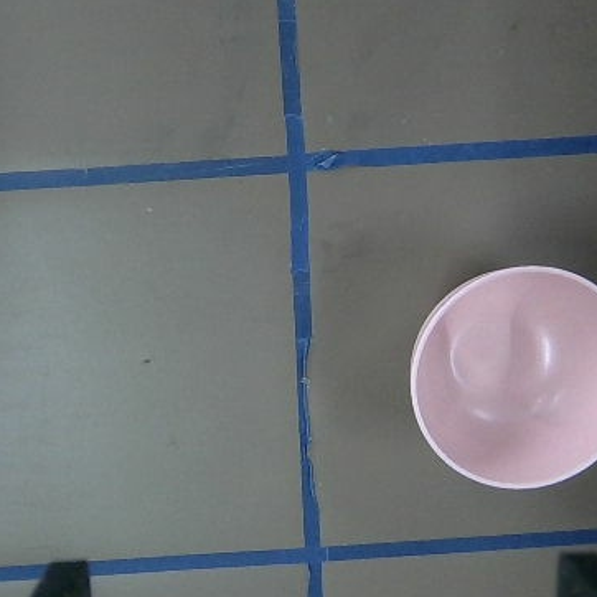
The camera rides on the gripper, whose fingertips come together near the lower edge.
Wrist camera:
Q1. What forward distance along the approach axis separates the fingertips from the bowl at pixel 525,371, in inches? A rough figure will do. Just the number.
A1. 11

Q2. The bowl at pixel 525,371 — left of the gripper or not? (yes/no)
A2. no

